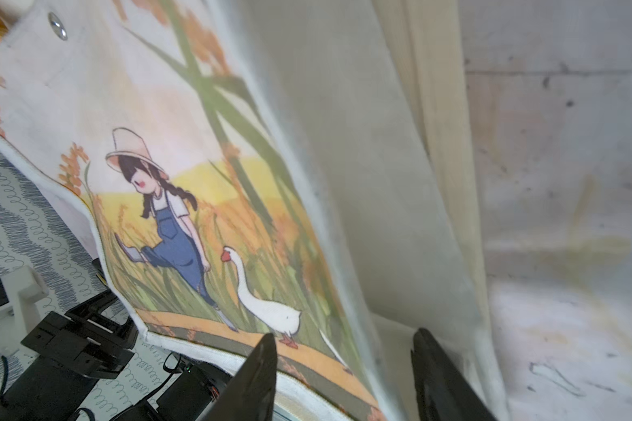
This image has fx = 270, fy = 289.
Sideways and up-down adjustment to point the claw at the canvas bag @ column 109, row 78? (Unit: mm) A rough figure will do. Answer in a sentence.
95mm to the left and 77mm up should do it.
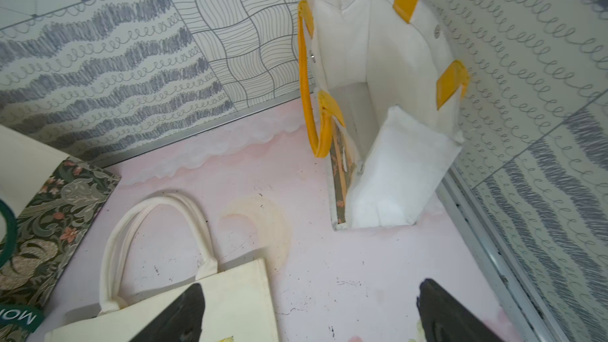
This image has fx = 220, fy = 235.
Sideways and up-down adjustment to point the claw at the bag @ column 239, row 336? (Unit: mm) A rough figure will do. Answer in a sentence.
106mm to the left and 279mm down should do it.
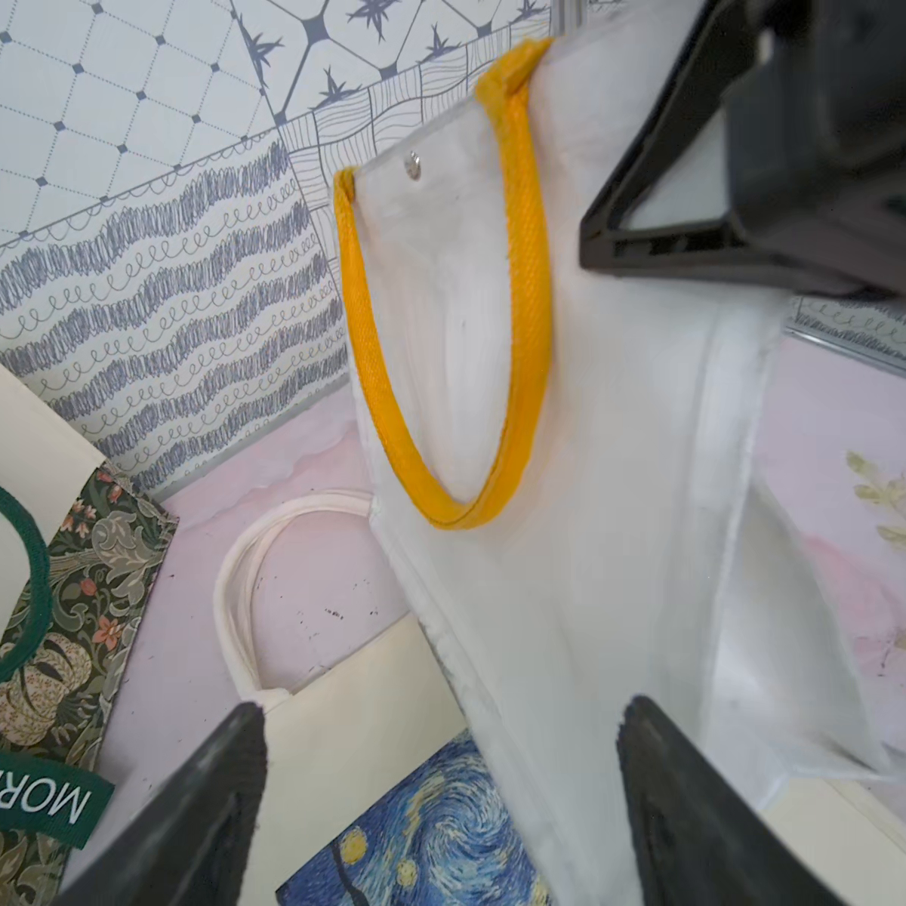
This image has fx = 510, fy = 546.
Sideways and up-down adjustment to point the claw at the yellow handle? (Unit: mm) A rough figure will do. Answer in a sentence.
18mm to the right and 108mm up should do it.
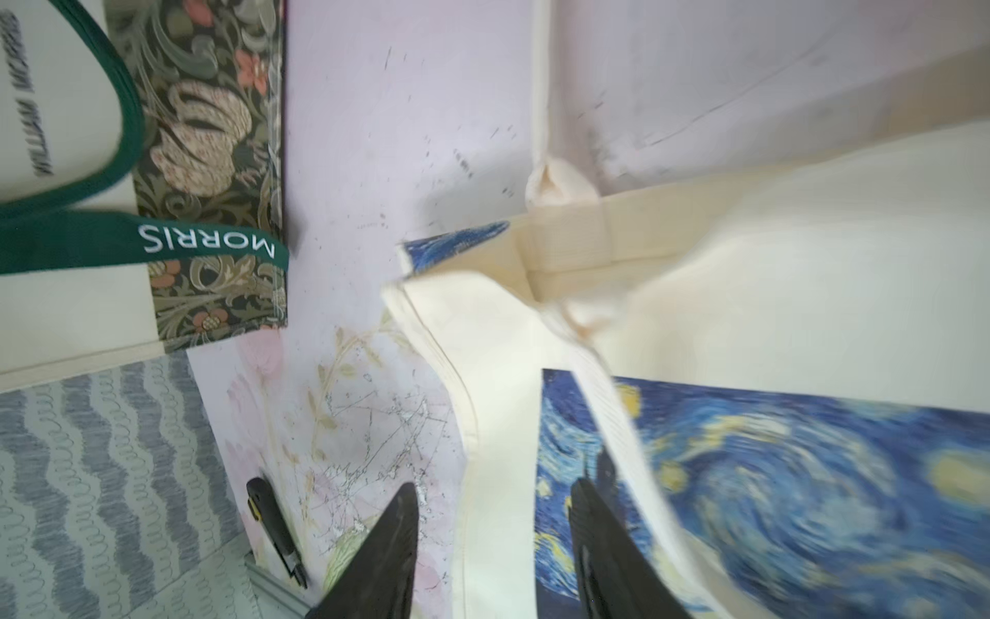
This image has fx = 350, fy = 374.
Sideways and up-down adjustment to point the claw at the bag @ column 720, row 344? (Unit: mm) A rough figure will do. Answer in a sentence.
95mm to the right and 8mm up should do it.
